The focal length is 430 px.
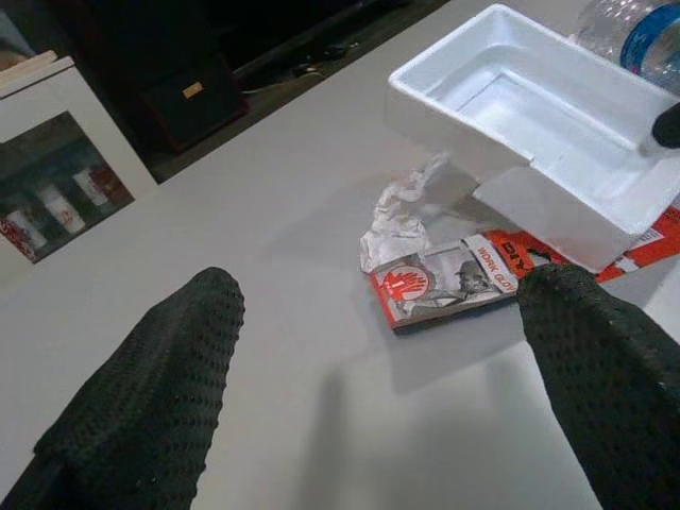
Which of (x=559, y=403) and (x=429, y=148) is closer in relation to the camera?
(x=559, y=403)

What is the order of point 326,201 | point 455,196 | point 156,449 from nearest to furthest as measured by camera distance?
point 156,449
point 455,196
point 326,201

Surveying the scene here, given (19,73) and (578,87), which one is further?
(19,73)

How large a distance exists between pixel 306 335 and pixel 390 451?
8.8 cm

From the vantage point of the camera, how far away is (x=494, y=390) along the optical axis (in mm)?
184

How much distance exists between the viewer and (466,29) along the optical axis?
0.24 meters

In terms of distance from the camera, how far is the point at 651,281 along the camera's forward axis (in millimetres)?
201

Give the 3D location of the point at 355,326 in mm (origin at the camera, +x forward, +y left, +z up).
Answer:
(241, -5, -40)

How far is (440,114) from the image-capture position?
204 mm

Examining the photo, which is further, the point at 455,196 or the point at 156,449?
the point at 455,196

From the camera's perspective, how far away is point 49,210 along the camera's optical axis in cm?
86.4

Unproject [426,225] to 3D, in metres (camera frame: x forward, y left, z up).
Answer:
(0.278, -0.052, 0.018)

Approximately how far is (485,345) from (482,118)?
128 millimetres

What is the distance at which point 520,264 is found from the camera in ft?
0.72

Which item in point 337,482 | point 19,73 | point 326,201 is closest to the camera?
point 337,482

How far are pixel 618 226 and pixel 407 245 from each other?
0.11 meters

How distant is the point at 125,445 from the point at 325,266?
0.782 ft

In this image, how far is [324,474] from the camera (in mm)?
181

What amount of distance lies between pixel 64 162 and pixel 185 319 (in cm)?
96.9

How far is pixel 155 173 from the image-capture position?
94.7cm

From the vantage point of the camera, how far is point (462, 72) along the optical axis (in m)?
0.25

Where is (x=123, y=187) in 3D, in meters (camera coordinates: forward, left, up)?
(0.912, 0.475, 0.143)
